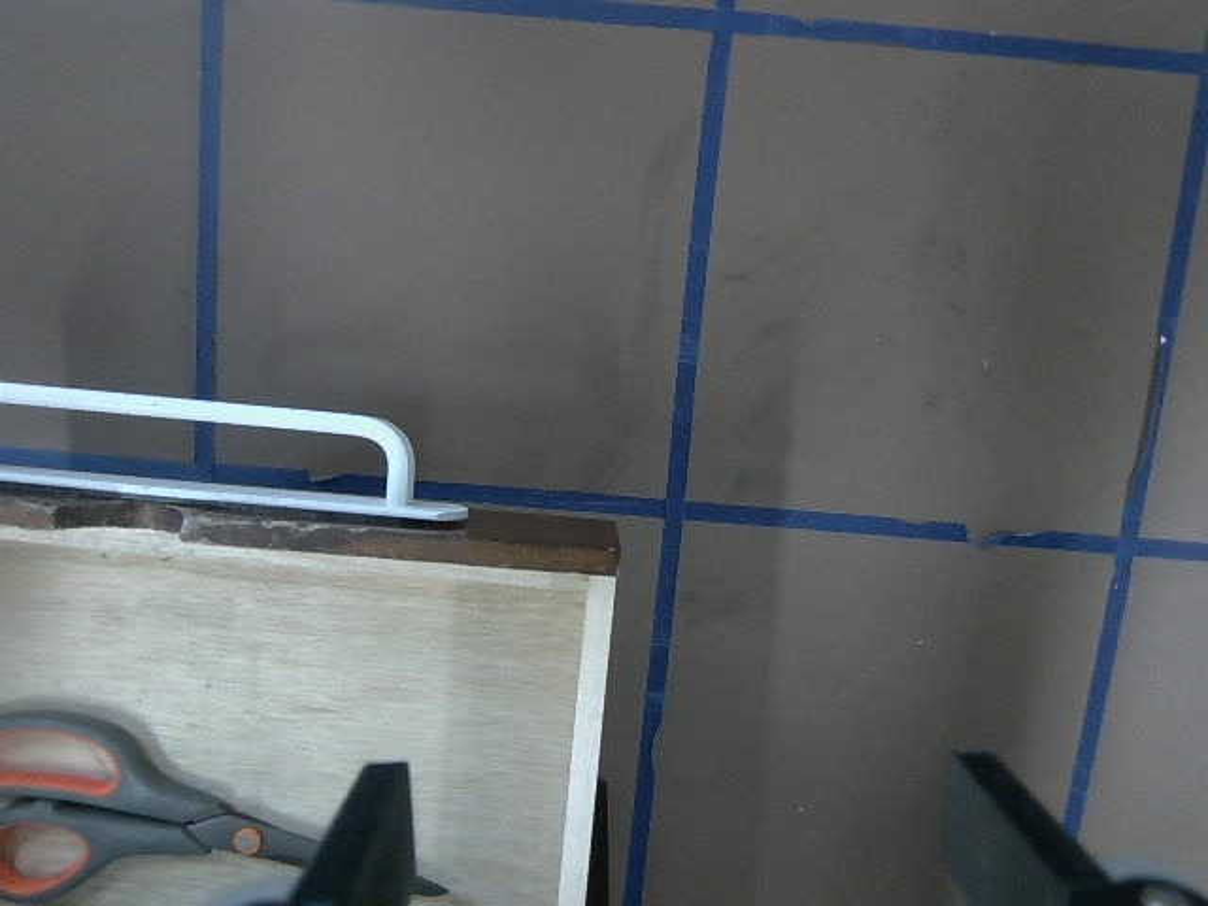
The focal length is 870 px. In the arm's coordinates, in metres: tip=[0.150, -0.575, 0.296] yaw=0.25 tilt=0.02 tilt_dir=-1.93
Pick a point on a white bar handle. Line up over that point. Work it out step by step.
White bar handle: pixel (14, 395)
Spot straight below the gripper: (640, 501)
Gap right in the picture ≈ -0.221 m
Gap up in the picture ≈ 0.067 m
Picture right, in the arm's axes = (cos(yaw), sin(yaw)) = (cos(0.25), sin(0.25)) = (0.969, 0.247)
Picture up, in the arm's axes = (-sin(yaw), cos(yaw)) = (-0.247, 0.969)
Move = gap right × picture right + gap up × picture up = -0.221 × (0.969, 0.247) + 0.067 × (-0.247, 0.969) = (-0.231, 0.010) m
Goal = tip + move = (0.150, -0.575) + (-0.231, 0.010) = (-0.081, -0.565) m
Length of the move = √((-0.231)² + 0.010²) = 0.231 m
Lined up to begin with (within 0.02 m)? 0.231 ≥ 0.02, so no
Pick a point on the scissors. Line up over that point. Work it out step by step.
Scissors: pixel (95, 806)
Spot straight below the gripper: (640, 501)
Gap right in the picture ≈ -0.220 m
Gap up in the picture ≈ -0.098 m
Picture right, in the arm's axes = (cos(yaw), sin(yaw)) = (cos(0.25), sin(0.25)) = (0.969, 0.247)
Picture up, in the arm's axes = (-sin(yaw), cos(yaw)) = (-0.247, 0.969)
Move = gap right × picture right + gap up × picture up = -0.220 × (0.969, 0.247) + (-0.098) × (-0.247, 0.969) = (-0.189, -0.149) m
Goal = tip + move = (0.150, -0.575) + (-0.189, -0.149) = (-0.039, -0.724) m
Length of the move = √((-0.189)² + (-0.149)²) = 0.241 m
Lined up to begin with (within 0.02 m)? 0.241 ≥ 0.02, so no
